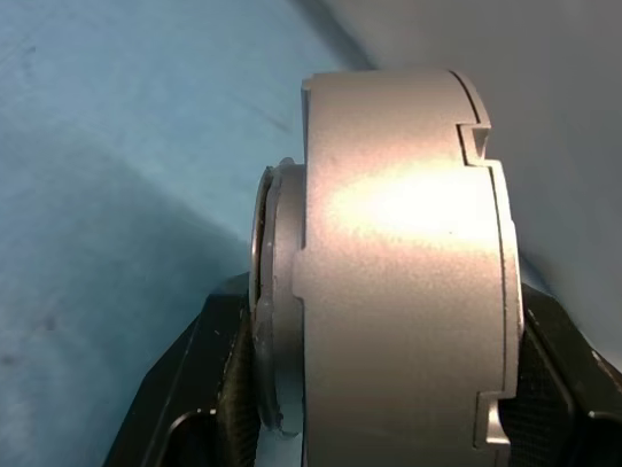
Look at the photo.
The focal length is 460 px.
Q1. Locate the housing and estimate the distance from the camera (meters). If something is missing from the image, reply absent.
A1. (x=397, y=283), 0.06 m

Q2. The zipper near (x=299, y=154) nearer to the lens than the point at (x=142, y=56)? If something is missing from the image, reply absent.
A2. absent

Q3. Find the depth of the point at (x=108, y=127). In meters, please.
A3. 0.15 m

